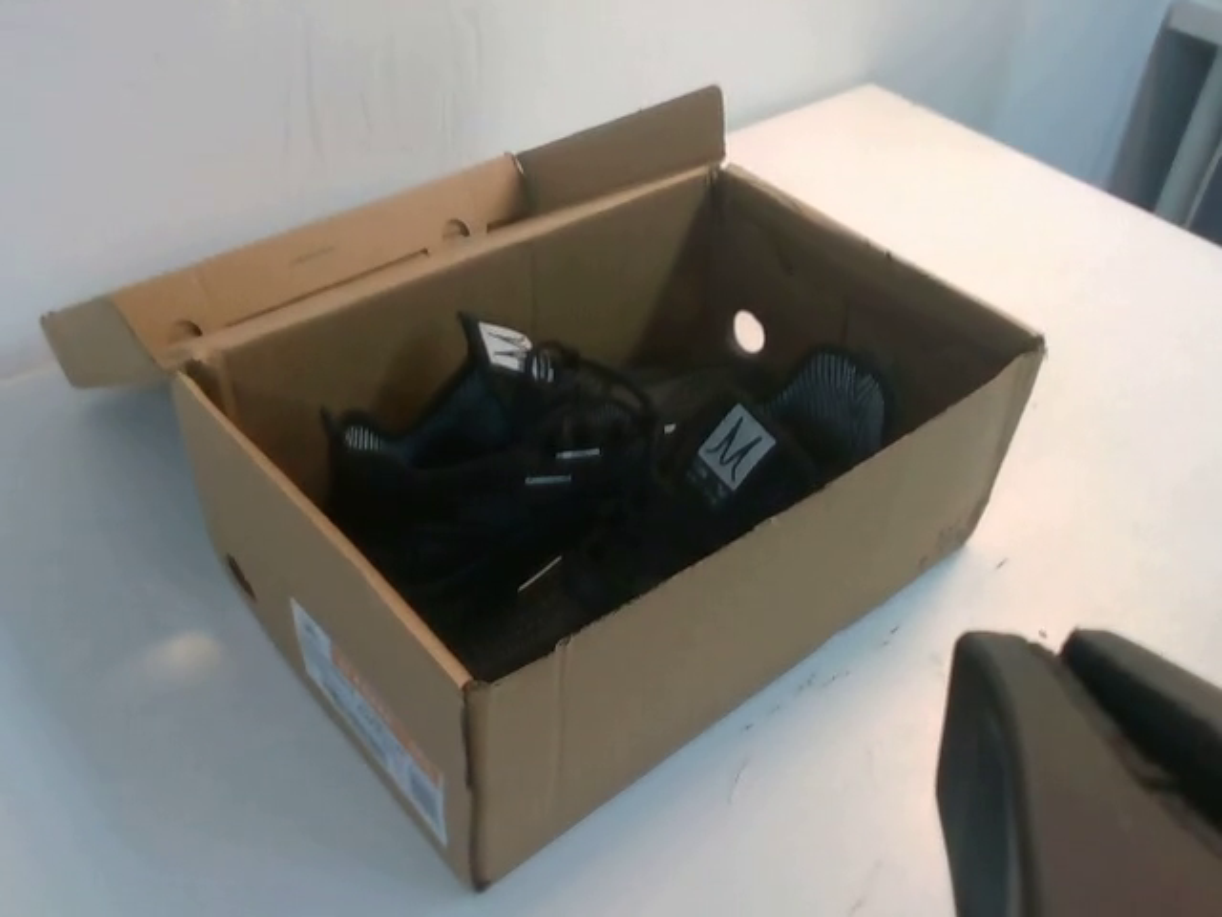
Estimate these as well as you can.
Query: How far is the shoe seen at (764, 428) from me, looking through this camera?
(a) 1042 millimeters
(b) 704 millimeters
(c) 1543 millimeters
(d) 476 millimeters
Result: (d) 476 millimeters
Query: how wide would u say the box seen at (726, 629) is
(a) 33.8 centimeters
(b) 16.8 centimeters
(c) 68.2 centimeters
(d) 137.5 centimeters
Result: (a) 33.8 centimeters
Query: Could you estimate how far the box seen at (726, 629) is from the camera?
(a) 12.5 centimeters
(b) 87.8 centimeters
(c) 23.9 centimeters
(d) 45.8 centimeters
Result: (d) 45.8 centimeters
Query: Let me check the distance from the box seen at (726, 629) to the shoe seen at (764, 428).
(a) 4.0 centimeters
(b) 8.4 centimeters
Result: (b) 8.4 centimeters
